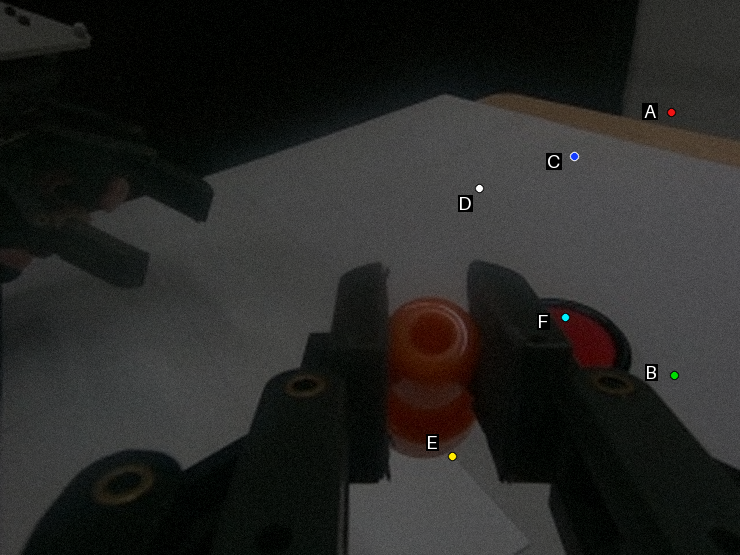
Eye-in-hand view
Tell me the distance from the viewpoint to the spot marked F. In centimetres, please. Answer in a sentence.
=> The distance between the lens and the spot marked F is 24.9 centimeters.
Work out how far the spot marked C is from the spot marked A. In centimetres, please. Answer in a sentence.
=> As the crow flies, the spot marked C to the spot marked A is 135.1 centimeters.
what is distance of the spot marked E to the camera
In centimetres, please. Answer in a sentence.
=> The spot marked E lies at roughly 20.9 centimeters from the camera.
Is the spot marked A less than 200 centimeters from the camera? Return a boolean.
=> true
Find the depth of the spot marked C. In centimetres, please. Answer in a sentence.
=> The spot marked C appears at a camera distance of 42.6 centimeters.
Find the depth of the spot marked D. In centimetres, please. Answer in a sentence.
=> In this image, the depth of the spot marked D is roughly 40.4 centimeters.
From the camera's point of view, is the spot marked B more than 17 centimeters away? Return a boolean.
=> true
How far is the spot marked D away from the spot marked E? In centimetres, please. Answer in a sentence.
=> The straight-line distance between the spot marked D and the spot marked E is 25.0 centimeters.
